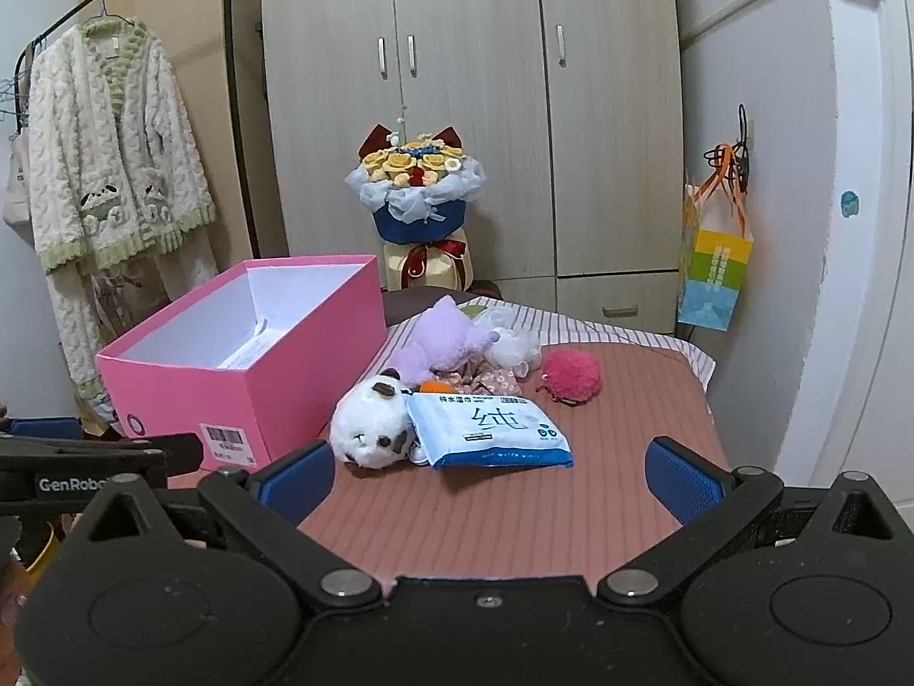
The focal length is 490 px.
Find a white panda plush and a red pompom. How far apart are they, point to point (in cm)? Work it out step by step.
White panda plush: pixel (369, 427), depth ≈ 35.2 cm
Red pompom: pixel (573, 375), depth ≈ 44.9 cm
Gap across the image ≈ 17.2 cm
Depth gap = 44.9 - 35.2 = 9.7 cm
Straight-line distance = sqrt(gap across the image^2 + depth gap^2) = sqrt(17.2^2 + 9.7^2) = 19.7 cm
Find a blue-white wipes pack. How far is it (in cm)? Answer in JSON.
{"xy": [489, 427], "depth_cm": 36.4}
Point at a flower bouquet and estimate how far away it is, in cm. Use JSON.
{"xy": [420, 187], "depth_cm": 89.7}
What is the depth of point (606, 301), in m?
1.291
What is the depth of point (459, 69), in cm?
103.5
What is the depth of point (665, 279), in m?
1.265
